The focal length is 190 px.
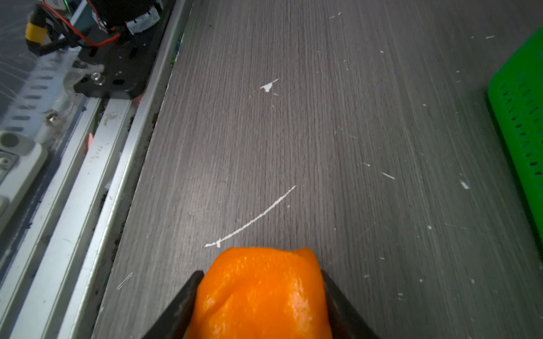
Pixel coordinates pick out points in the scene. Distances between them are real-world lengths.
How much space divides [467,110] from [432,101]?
29 millimetres

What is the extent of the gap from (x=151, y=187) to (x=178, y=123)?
58mm

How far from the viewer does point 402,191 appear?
0.144 m

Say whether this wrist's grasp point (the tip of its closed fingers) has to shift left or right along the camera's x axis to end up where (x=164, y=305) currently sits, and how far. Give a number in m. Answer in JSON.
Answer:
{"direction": "left", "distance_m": 0.064}

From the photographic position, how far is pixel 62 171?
6.24 inches

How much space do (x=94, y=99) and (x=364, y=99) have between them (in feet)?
0.848

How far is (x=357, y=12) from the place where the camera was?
8.58 inches

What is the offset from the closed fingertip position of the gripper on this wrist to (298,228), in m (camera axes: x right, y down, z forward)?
(0.026, -0.012, 0.042)

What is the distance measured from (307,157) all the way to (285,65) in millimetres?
98

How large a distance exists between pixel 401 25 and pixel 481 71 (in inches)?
3.41

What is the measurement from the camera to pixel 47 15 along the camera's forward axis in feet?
0.543

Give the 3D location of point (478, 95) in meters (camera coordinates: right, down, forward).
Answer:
(0.197, -0.064, 0.172)

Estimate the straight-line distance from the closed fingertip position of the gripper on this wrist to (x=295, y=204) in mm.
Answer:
60

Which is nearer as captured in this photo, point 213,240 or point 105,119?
point 213,240

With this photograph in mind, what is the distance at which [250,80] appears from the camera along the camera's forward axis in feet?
0.618

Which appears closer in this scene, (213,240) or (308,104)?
(213,240)

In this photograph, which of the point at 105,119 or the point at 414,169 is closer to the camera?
the point at 414,169

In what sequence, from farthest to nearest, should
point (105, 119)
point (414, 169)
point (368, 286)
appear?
point (105, 119)
point (414, 169)
point (368, 286)

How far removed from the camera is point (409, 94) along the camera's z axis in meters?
0.175

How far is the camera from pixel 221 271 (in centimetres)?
7.5

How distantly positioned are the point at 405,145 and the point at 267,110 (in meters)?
0.120

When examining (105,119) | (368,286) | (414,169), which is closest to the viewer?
(368,286)

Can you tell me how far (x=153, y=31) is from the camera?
0.206 meters

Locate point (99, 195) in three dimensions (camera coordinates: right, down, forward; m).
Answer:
(-0.130, 0.019, 0.153)

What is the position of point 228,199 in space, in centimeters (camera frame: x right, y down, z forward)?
(-2.5, 2.1, 14.7)

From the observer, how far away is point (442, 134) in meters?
0.160

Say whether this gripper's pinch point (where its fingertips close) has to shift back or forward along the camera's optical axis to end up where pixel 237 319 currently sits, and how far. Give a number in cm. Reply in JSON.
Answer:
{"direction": "back", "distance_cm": 2.9}
